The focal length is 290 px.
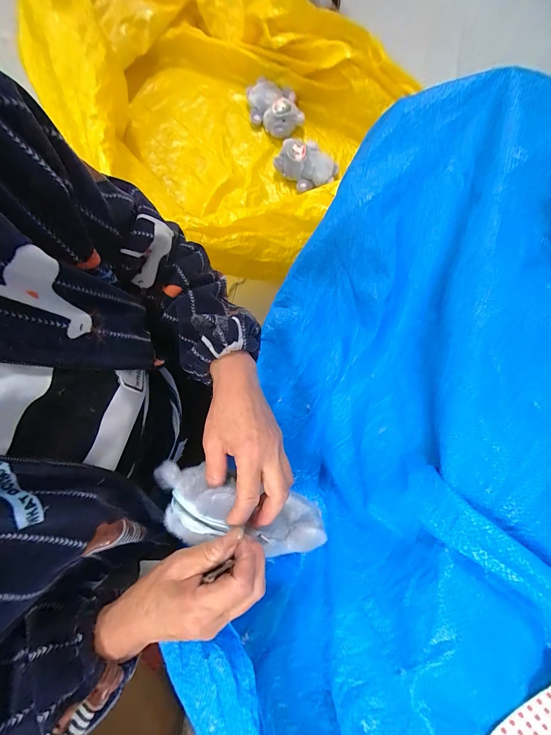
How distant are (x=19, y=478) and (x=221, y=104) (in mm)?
1176

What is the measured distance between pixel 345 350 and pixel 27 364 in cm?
38.3

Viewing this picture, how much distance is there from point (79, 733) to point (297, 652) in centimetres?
25.3

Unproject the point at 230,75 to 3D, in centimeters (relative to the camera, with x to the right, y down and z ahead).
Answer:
(-14.0, -91.5, 90.6)

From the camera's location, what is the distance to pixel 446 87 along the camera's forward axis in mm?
410

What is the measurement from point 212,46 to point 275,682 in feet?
4.64

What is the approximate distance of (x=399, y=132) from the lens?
425mm

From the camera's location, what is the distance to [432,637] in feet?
0.80

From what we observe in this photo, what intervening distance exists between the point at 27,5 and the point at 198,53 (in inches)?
17.80

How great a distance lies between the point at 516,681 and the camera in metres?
0.23

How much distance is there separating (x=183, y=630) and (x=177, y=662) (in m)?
0.19

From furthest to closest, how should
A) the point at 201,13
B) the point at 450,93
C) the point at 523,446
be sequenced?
the point at 201,13 → the point at 450,93 → the point at 523,446

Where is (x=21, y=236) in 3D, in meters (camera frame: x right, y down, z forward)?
(-0.155, -0.080, 0.177)

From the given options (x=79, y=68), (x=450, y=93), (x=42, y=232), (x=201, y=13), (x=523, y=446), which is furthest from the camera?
(x=201, y=13)

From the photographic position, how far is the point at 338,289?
44.8cm

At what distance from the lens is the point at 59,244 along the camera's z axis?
0.21 meters

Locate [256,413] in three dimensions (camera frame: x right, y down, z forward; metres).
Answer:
(-0.017, 0.042, 0.266)

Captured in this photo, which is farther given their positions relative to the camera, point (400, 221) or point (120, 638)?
point (400, 221)

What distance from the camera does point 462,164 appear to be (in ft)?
1.34

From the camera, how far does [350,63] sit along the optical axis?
77.0cm

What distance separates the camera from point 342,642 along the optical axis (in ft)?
0.94

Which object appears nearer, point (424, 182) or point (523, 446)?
point (523, 446)

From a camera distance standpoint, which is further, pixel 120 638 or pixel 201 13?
pixel 201 13
